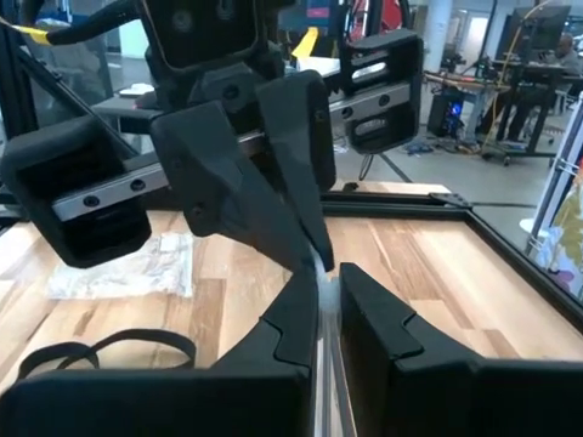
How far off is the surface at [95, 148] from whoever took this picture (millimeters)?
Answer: about 163 millimeters
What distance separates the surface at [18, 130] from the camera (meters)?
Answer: about 0.571 meters
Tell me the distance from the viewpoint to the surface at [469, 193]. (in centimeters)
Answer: about 318.1 centimeters
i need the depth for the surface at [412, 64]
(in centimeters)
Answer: about 18.9 centimeters
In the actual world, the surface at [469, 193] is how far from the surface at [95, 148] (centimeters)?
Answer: about 337.8 centimeters
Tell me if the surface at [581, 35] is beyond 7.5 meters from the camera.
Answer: no
